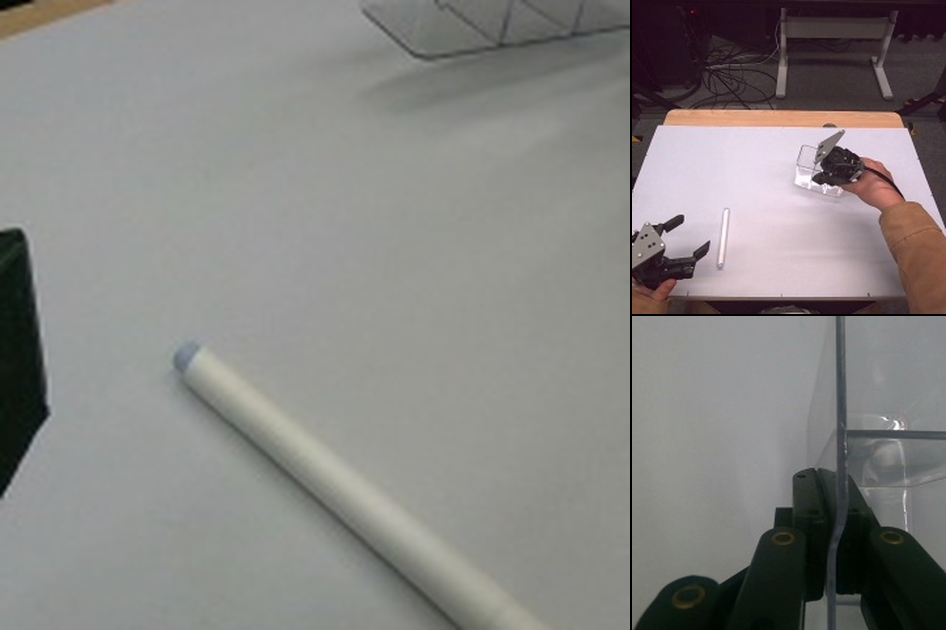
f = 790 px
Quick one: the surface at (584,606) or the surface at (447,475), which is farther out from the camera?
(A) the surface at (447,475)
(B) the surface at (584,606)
(A) the surface at (447,475)
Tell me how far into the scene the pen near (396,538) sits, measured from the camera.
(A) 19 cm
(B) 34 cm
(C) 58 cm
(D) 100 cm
(A) 19 cm
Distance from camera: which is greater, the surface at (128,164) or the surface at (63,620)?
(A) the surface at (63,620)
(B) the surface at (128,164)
(B) the surface at (128,164)
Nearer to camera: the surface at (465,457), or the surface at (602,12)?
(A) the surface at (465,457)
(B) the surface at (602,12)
(A) the surface at (465,457)
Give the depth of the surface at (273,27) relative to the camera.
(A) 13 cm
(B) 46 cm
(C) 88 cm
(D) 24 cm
(B) 46 cm
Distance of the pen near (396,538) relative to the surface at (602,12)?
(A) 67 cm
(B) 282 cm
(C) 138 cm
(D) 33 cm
(D) 33 cm
